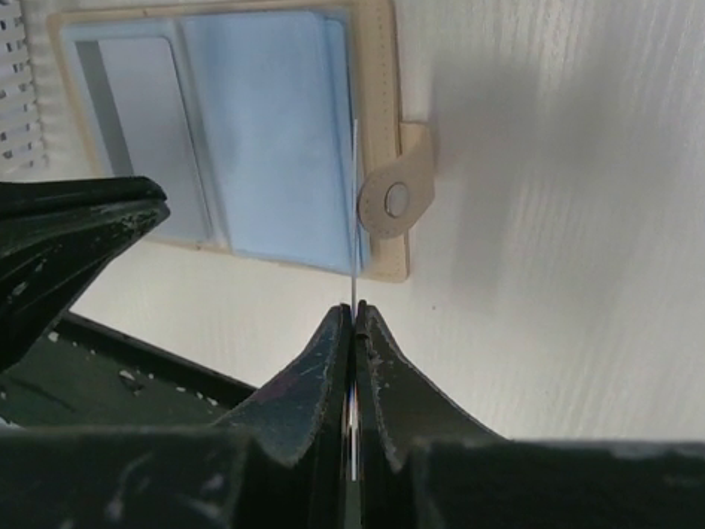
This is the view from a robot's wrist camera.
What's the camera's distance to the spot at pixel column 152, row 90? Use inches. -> Approx. 9.4 in
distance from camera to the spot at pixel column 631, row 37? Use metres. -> Approx. 0.149 m
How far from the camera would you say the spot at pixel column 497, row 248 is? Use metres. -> Approx. 0.198 m
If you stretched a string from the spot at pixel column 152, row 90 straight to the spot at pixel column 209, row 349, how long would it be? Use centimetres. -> Approx. 13.4 cm
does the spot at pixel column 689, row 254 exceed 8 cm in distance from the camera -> Yes
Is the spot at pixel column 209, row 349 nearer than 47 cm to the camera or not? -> Yes
